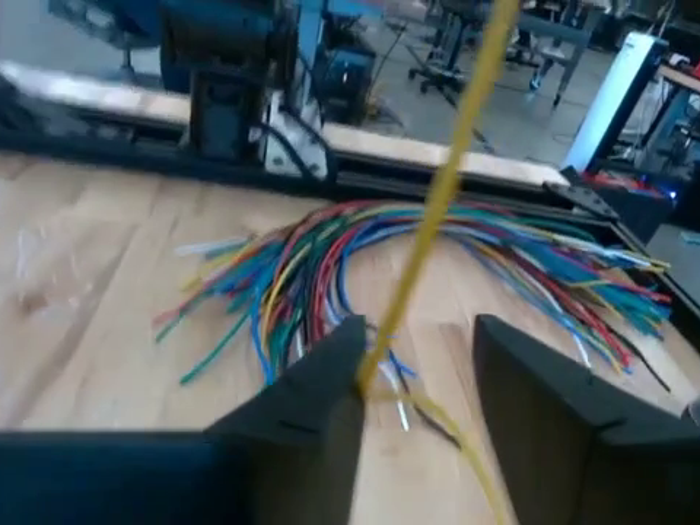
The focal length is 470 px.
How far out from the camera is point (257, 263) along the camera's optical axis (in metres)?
0.295

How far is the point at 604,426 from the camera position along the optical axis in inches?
2.27

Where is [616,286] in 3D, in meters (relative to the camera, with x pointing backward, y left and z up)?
(-0.357, -0.208, -0.019)

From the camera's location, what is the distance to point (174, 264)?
0.957 ft

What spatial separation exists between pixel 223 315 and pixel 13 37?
3294mm

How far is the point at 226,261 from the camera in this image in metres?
0.299

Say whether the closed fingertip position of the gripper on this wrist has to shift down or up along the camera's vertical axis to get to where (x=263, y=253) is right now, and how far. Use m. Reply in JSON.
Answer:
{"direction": "up", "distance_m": 0.024}

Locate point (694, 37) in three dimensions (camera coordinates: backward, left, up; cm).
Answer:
(-288.3, -222.7, 145.4)

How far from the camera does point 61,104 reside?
40.4 cm

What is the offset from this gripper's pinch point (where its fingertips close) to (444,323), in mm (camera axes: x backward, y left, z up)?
(-192, -44, -21)

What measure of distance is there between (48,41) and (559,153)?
320.6cm

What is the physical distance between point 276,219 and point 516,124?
11.602 ft

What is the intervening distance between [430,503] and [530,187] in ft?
1.152

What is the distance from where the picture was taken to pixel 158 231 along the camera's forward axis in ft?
1.035

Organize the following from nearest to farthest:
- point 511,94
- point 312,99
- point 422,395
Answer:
point 422,395, point 312,99, point 511,94

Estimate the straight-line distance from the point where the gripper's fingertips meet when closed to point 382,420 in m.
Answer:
0.136

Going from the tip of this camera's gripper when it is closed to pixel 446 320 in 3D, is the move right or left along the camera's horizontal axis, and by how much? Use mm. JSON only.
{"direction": "right", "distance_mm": 47}

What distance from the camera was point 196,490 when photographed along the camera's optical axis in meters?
0.035

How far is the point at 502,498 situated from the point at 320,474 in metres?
0.187

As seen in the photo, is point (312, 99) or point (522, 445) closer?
point (522, 445)

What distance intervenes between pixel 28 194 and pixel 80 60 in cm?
287.2

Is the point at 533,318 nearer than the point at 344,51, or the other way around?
the point at 533,318

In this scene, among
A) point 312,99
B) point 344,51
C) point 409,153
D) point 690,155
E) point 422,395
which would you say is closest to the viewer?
point 422,395

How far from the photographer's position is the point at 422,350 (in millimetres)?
276

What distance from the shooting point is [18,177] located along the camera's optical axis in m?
0.332

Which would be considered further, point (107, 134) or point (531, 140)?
point (531, 140)

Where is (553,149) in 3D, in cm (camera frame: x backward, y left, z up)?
(-318.5, -141.4, 78.5)
